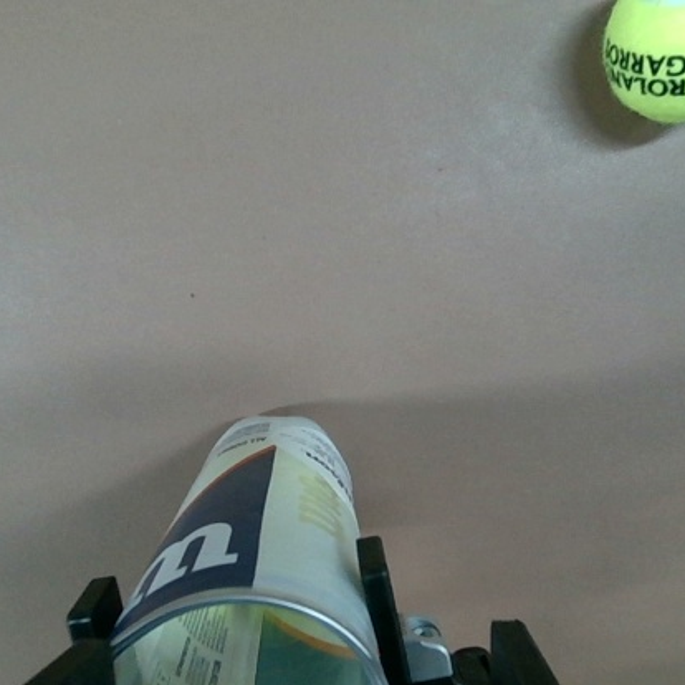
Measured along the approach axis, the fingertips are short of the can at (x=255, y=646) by 3.7cm.
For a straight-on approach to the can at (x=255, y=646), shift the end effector 1.7cm to the left and 2.3cm down.
